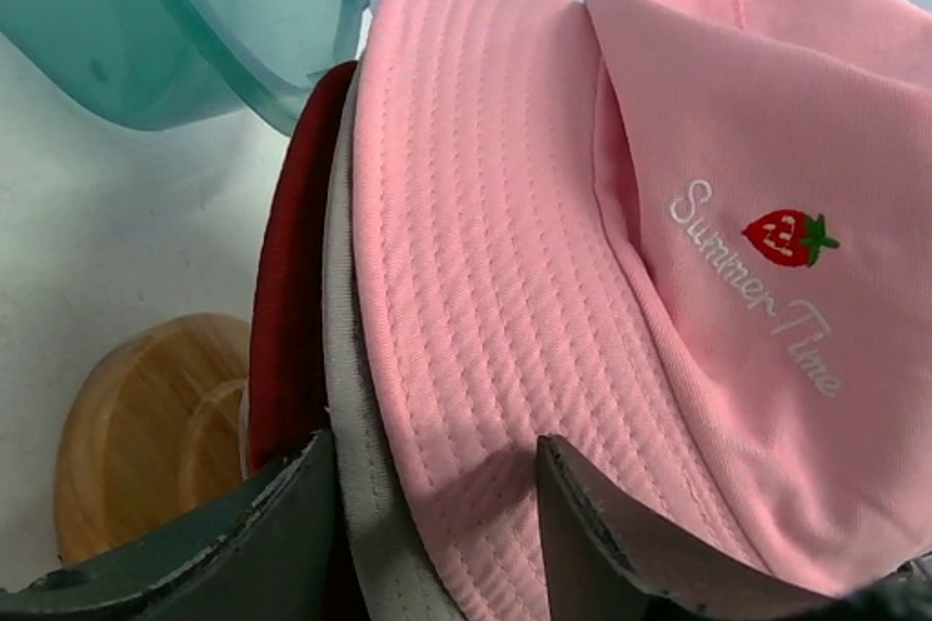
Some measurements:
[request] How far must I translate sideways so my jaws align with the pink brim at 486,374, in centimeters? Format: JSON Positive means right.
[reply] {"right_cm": 1.0}
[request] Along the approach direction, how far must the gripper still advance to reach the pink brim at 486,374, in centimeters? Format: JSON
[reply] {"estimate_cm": 1.3}
